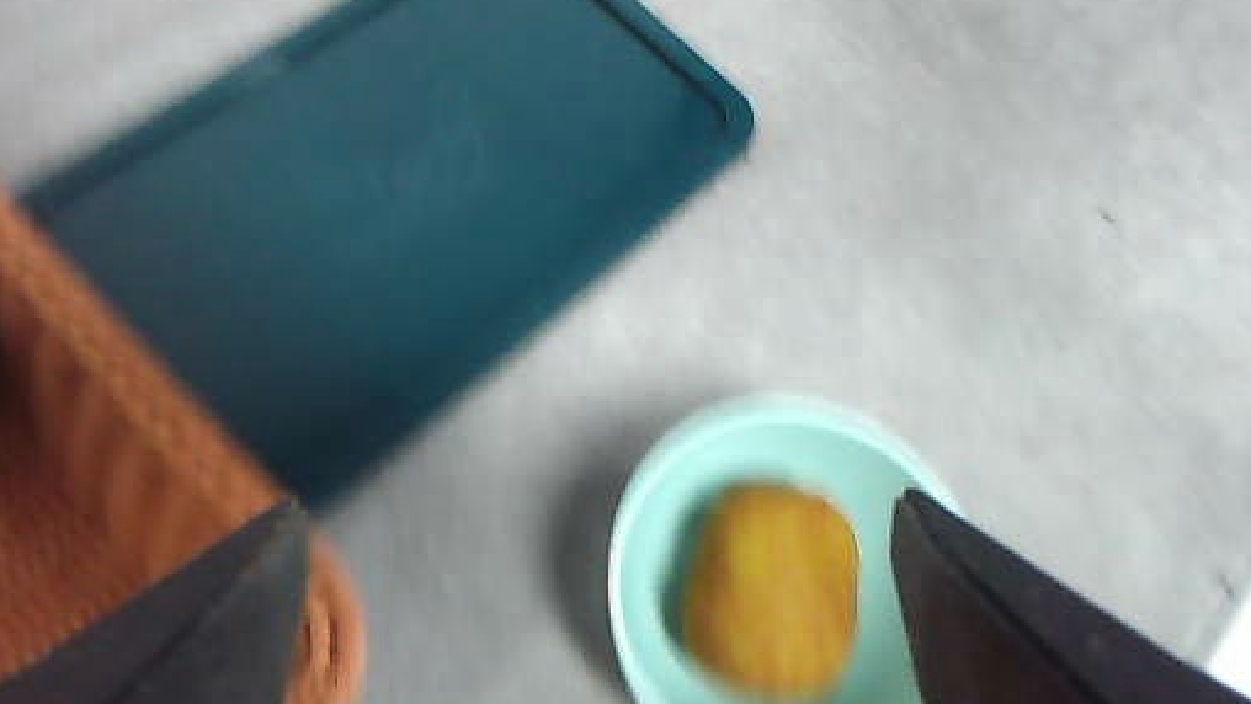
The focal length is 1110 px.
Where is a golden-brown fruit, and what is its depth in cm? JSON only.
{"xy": [774, 577], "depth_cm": 34.7}
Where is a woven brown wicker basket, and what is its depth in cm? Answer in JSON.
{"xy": [89, 478], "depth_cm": 34.4}
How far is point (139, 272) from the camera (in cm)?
39.4
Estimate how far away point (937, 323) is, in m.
0.452
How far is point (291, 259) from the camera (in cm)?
40.8
